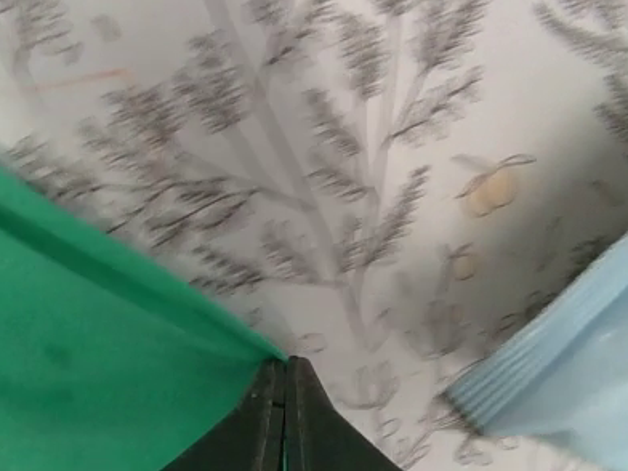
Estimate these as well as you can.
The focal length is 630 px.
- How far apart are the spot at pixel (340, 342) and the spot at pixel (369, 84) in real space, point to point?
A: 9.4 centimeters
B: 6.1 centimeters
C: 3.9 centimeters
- B
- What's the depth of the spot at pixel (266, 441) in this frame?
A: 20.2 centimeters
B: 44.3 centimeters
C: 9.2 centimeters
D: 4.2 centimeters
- C
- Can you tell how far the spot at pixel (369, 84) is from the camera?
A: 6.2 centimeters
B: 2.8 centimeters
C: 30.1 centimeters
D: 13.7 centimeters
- D
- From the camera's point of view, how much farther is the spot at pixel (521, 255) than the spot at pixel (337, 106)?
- 2.1 centimeters
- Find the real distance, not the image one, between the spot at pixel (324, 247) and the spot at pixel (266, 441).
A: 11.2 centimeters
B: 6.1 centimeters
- B
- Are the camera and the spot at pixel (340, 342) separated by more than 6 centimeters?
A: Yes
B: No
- A
